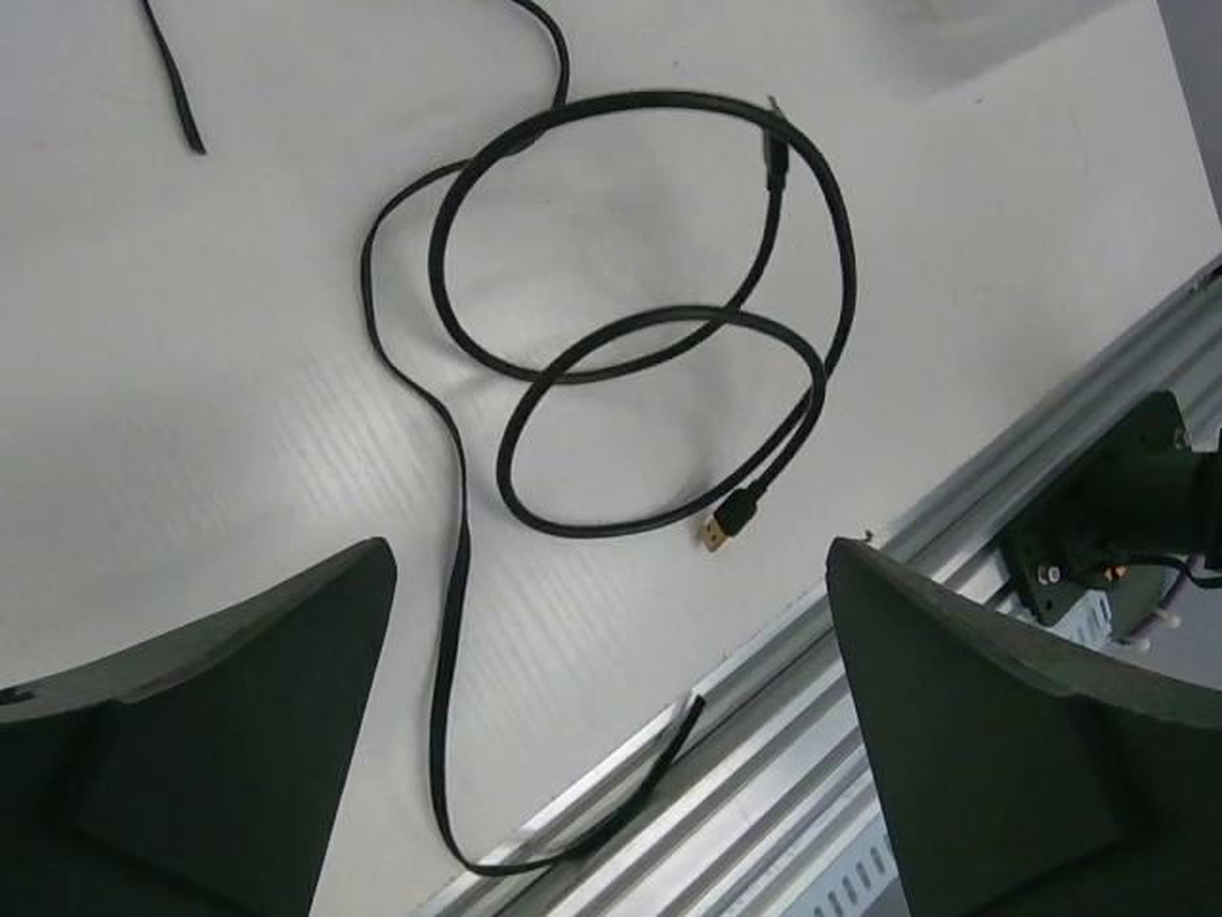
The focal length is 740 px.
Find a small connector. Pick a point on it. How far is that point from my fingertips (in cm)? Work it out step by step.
Where the fingertips would meet: at (580, 563), depth ≈ 14.9 cm
Small connector: at (732, 516), depth ≈ 34.5 cm
Forward = object depth - fingertip depth = 34.5 - 14.9 = 19.6 cm
Right of the fingertips ≈ 6.9 cm
Down from the fingertips ≈ 0.0 cm
Total distance = sqrt(forward^2 + right^2 + down^2) = sqrt(19.6^2 + 6.9^2 + 0.0^2) = 20.8 cm
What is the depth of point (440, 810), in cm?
29.5
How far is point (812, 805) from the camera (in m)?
0.381
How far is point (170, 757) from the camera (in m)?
0.077
